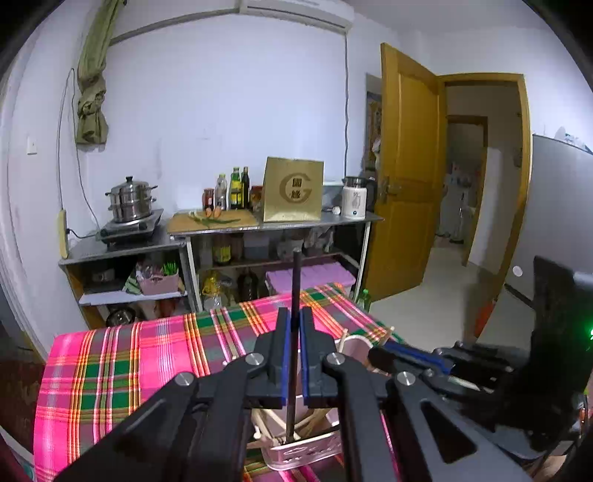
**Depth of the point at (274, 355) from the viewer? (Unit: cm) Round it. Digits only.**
8

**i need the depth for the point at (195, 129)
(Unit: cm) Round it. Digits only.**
114

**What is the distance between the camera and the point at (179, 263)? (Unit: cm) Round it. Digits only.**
103

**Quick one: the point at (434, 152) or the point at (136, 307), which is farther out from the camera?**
point at (434, 152)

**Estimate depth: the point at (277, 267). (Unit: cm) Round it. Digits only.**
153

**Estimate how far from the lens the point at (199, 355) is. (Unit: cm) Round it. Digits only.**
37

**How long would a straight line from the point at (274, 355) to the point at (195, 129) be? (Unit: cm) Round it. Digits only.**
145

